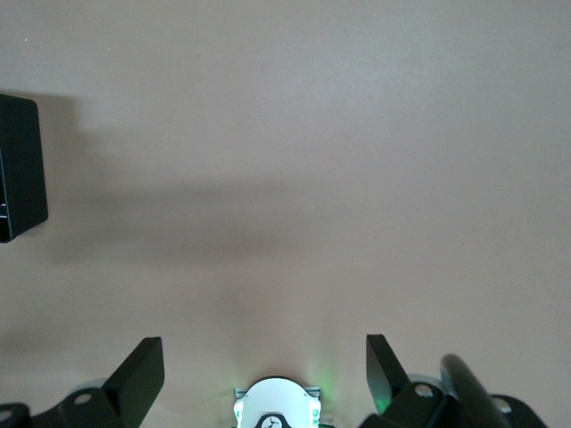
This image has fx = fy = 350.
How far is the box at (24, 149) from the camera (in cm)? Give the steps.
True size ≈ 22.2 cm
Edges: (24, 98), (24, 232)
Apparent size = 232 - 98 = 134 px
Depth = focal length · true size / apparent size = 350 · 22.2 / 134 = 58.0 cm
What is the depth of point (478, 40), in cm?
55.9
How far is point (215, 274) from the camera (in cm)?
67.9
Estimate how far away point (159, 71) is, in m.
0.583
